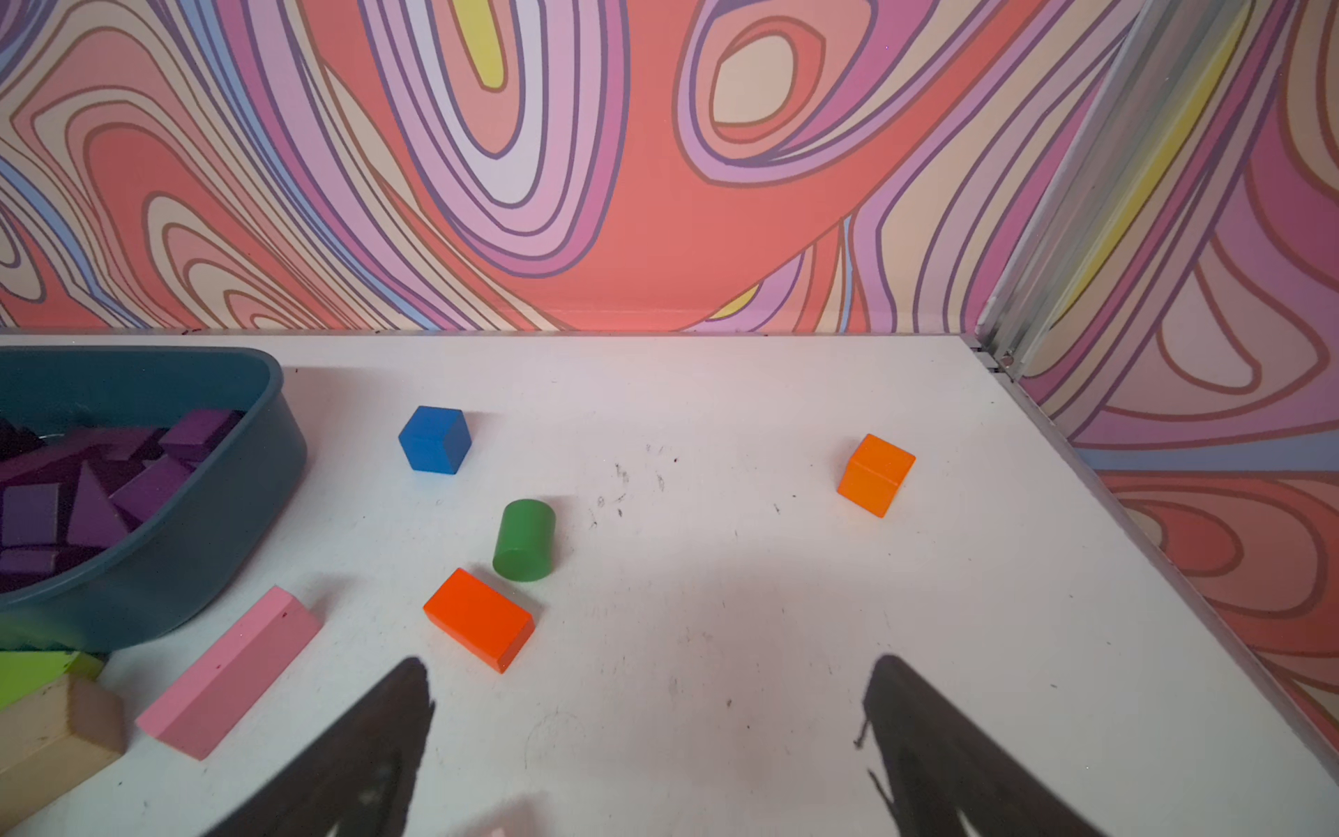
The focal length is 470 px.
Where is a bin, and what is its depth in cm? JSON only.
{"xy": [202, 536], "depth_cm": 23.4}
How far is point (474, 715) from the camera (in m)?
0.213
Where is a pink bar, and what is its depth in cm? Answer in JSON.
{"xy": [229, 671], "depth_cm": 20.2}
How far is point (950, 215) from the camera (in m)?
0.398
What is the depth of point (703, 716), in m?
0.213
